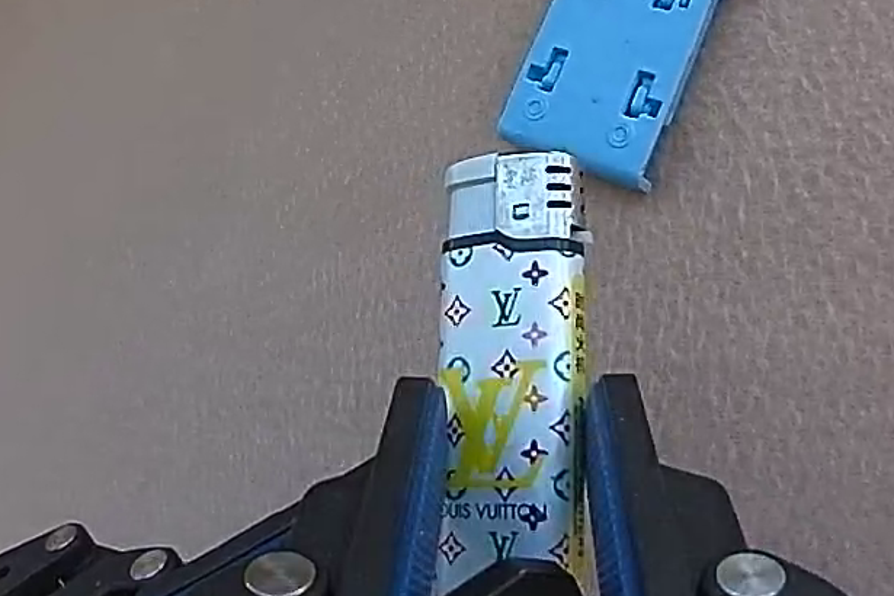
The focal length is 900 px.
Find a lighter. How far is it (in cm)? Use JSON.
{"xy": [510, 374], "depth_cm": 12.6}
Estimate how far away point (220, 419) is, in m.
0.228
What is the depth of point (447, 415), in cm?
11.4
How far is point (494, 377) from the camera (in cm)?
12.6
